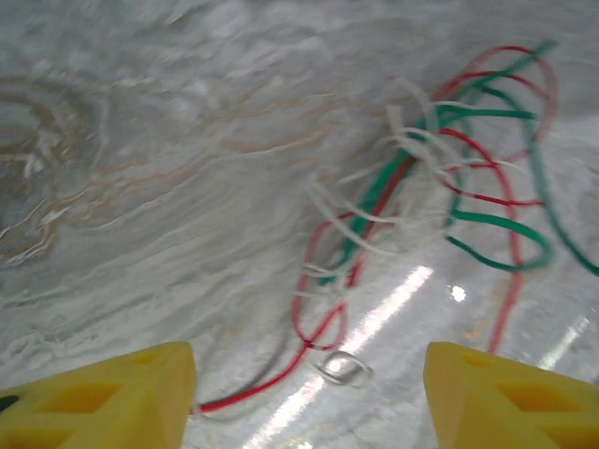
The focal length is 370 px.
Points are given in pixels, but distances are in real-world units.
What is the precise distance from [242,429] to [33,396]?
0.394 feet

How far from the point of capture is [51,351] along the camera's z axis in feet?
0.488

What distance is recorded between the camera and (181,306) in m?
0.162

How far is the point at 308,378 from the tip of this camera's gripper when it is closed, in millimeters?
90

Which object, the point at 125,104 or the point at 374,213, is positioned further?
the point at 374,213

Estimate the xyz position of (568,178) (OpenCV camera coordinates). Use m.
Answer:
(0.161, -0.029, 0.221)

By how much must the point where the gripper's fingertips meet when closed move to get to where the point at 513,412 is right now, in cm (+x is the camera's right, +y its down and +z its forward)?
(3.3, -0.4, -3.3)

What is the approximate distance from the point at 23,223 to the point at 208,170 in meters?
0.077

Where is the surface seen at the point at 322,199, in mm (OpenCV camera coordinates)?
(9, -12, 181)

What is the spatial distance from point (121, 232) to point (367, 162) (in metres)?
0.121

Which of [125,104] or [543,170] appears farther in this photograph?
[543,170]

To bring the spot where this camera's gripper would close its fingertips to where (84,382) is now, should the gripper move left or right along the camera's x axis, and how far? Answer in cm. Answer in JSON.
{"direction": "left", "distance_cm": 4.4}

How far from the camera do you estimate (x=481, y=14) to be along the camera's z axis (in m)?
0.212

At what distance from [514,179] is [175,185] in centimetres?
18.6

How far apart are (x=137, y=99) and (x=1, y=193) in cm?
6.7

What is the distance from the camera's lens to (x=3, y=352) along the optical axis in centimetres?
14.5

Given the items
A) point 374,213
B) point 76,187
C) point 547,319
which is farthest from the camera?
point 547,319

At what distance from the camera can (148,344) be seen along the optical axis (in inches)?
6.22

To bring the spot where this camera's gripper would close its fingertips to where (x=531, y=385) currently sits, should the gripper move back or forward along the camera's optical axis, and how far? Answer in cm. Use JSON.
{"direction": "back", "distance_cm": 2.3}

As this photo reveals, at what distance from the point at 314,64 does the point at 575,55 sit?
0.566 ft

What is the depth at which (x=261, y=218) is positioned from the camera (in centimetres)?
17.3

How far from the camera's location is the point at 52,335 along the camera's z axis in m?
0.149

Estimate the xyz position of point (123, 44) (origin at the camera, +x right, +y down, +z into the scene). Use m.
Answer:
(-0.081, -0.081, 0.162)

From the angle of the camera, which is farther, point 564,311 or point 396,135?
point 564,311

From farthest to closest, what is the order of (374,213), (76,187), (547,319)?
1. (547,319)
2. (374,213)
3. (76,187)

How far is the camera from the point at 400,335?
0.615 feet

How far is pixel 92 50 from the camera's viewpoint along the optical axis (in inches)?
6.26
